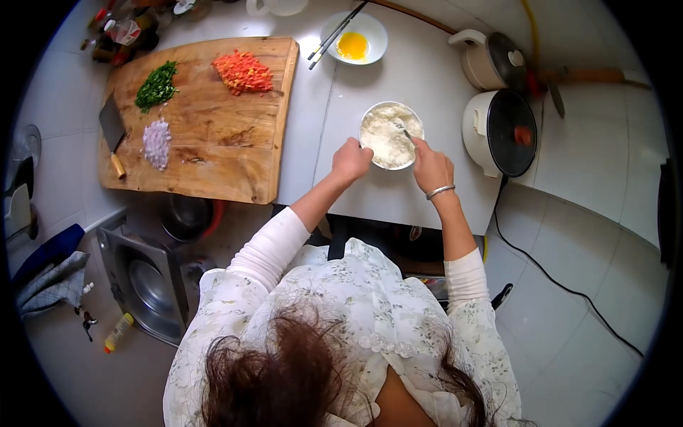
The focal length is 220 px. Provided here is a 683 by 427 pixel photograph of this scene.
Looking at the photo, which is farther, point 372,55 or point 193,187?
point 193,187

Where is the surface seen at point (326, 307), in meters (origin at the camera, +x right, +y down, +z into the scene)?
(-0.015, 0.095, 0.210)

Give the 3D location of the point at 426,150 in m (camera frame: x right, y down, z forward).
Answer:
(0.157, -0.116, 0.368)

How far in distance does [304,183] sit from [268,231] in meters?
0.226

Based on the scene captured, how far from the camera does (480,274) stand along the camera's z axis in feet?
1.052

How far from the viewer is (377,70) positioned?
0.451 metres

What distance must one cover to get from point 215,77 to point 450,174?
54.9cm

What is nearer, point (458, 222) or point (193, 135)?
point (458, 222)

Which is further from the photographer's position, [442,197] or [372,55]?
[372,55]

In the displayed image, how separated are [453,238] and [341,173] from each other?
0.727 feet

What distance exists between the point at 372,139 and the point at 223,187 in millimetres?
359

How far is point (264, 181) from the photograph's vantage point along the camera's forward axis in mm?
475

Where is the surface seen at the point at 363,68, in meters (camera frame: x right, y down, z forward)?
(0.056, -0.350, 0.444)

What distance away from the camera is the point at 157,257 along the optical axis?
467mm

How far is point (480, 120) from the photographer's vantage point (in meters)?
0.398

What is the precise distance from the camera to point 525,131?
1.217 feet

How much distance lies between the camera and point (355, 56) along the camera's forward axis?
1.352ft

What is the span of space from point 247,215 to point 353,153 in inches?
41.73

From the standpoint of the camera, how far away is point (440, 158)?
1.186ft

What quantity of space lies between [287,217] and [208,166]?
0.929ft

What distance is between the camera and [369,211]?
553mm
